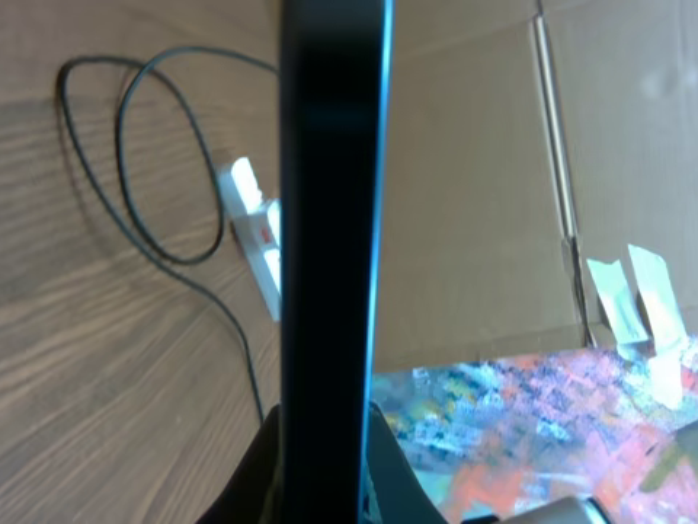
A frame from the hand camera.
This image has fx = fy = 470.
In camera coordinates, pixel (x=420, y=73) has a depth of 84.3cm.
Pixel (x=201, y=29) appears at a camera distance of 55.9cm.
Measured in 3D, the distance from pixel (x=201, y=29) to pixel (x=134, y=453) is 48.3cm.
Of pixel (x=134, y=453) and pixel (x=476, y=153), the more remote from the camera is pixel (x=476, y=153).
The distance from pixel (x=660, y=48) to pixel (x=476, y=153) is 31.0cm.
